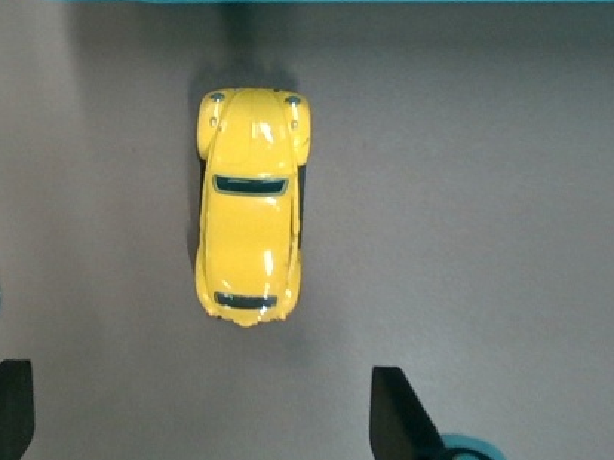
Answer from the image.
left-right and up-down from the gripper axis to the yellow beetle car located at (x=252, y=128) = Right: 1.6 centimeters; up: 7.7 centimeters.
